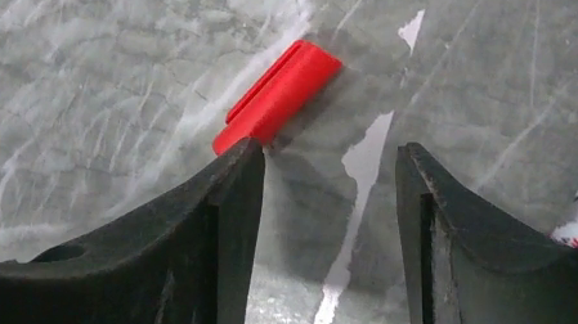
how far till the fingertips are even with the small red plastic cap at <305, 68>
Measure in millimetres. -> 18 mm
